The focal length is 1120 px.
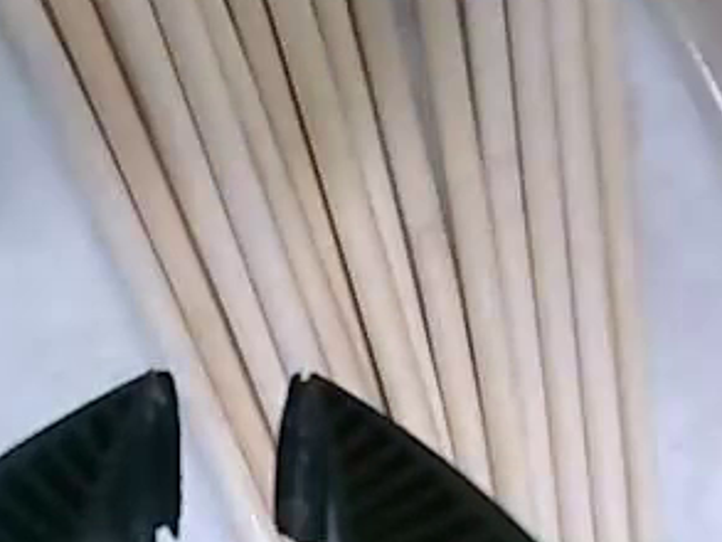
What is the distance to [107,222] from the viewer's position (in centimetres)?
17.2

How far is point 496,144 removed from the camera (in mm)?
186

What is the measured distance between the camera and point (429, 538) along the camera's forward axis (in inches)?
4.08

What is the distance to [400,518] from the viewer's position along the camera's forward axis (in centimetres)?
10.6

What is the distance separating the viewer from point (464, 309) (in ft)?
0.639

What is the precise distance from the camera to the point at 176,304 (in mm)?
179

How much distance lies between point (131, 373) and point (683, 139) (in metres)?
0.100

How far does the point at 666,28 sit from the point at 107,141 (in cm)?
9.3

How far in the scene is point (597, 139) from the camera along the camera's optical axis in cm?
19.3

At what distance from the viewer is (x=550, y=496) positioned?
0.675 ft

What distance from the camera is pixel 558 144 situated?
7.51 inches

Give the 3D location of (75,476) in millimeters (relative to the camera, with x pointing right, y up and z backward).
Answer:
(-28, -21, -110)

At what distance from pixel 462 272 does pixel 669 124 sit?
42 mm

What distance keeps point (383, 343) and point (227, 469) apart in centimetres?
3.3

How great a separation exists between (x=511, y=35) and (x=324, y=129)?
0.113 ft

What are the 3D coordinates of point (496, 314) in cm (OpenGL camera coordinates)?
(2.2, -0.7, -19.5)

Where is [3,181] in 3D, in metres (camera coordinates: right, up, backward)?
(-0.055, 0.014, -0.166)

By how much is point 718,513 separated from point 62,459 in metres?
0.143
